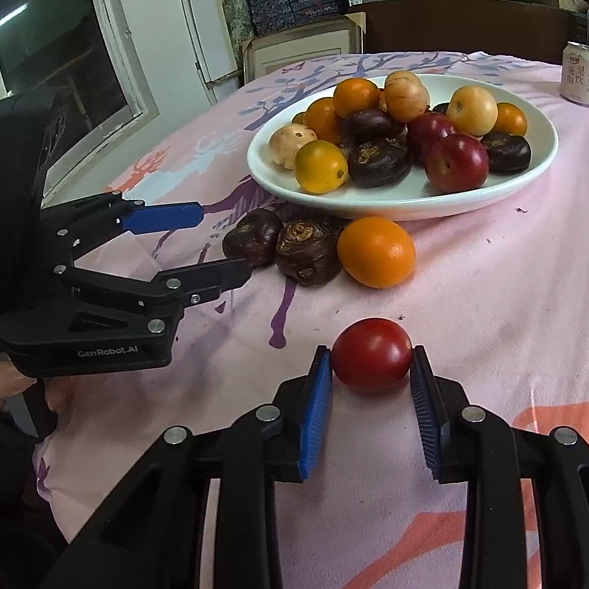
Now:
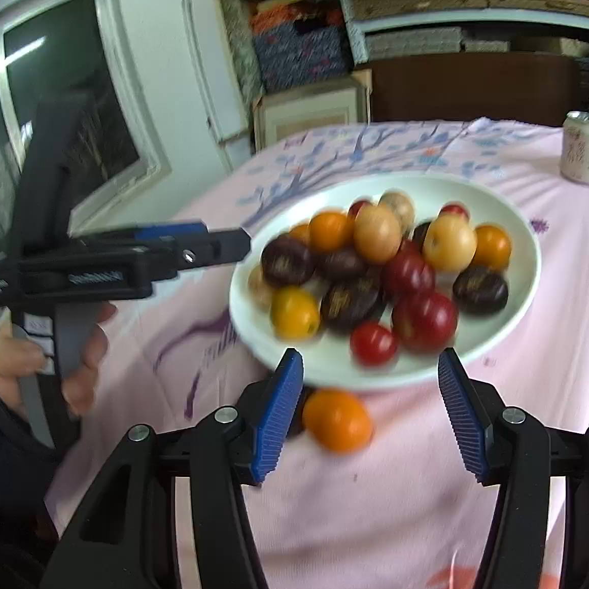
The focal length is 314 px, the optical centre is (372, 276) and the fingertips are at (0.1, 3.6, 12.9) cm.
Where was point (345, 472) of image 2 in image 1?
[388, 312]
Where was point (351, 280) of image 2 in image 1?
[378, 138]
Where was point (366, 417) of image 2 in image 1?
[408, 240]
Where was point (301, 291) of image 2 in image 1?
[328, 145]
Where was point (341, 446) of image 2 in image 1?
[382, 277]
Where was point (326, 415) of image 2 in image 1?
[363, 240]
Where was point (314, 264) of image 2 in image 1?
[340, 124]
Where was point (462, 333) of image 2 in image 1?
[491, 182]
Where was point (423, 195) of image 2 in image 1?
[436, 88]
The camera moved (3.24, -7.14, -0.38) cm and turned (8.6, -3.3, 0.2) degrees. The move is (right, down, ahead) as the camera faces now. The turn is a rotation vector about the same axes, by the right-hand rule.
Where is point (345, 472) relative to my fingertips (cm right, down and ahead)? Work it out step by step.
Same point in image 1: (388, 312)
Lens distortion: too large to triangulate
Estimated depth ≈ 15.4 cm
Right of the camera ≈ -1.5 cm
Down from the camera ≈ 11.2 cm
From the fingertips = (right, down, depth) - fingertips = (-1.5, 11.2, 15.4) - (0.1, 3.6, 12.9) = (-1.6, 7.6, 2.5) cm
Between the fingers? no
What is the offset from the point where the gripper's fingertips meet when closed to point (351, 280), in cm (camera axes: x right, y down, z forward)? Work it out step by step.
Same point in image 1: (378, 138)
Lens distortion: too large to triangulate
Estimated depth ≈ 22.8 cm
Right of the camera = (x - centre x) * depth / focal length = (351 - 372) * 22.8 / 314 = -1.5 cm
Down from the camera = (y - centre y) * depth / focal length = (280 - 276) * 22.8 / 314 = 0.3 cm
From the fingertips = (right, down, depth) - fingertips = (-1.5, 0.3, 22.8) - (0.1, 3.6, 12.9) = (-1.6, -3.3, 9.9) cm
Between the fingers? no
